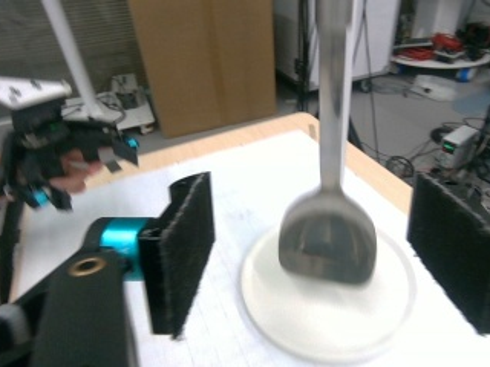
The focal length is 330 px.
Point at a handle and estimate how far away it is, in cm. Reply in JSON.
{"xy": [333, 156], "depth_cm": 29.3}
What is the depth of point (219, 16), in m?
1.763
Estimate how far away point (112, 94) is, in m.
2.234
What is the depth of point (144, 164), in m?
0.640
